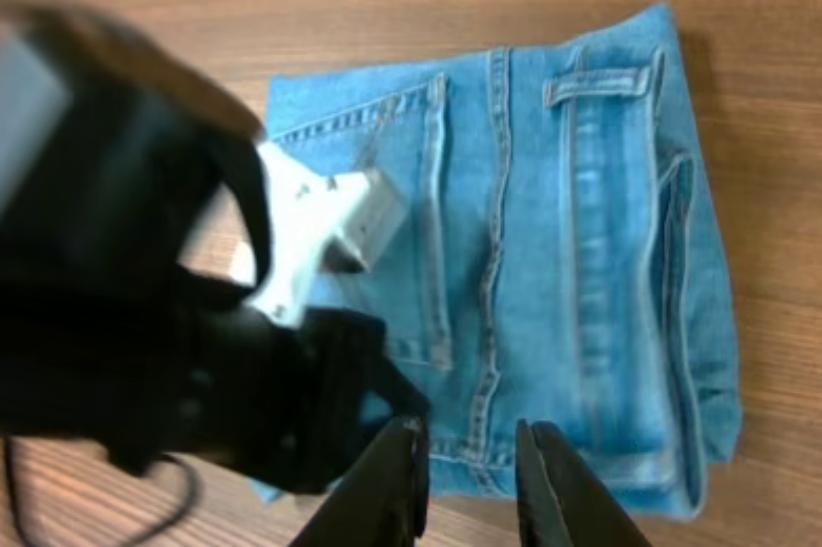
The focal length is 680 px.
Tell me which way, left or right, the TCP should go for the jeans seen at x=545, y=287. Answer: I'd say right.
Checking: how far is the jeans seen at x=545, y=287 from my camera right now? Answer: About 33.3 cm.
